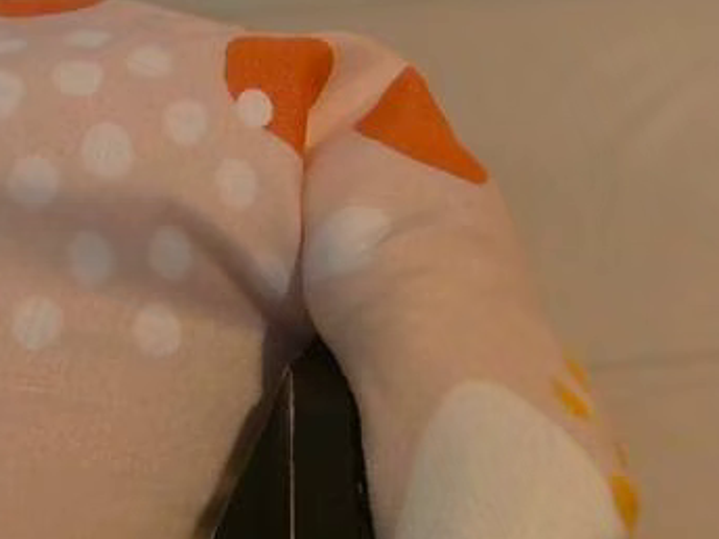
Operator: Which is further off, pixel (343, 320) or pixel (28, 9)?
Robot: Pixel (28, 9)
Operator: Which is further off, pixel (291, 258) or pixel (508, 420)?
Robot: Pixel (291, 258)
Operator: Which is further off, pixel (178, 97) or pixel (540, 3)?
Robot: Pixel (540, 3)
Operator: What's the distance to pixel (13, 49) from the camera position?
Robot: 0.103 meters
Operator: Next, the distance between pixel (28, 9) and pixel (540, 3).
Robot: 0.887 meters
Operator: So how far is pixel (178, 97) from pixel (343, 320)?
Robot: 0.039 meters
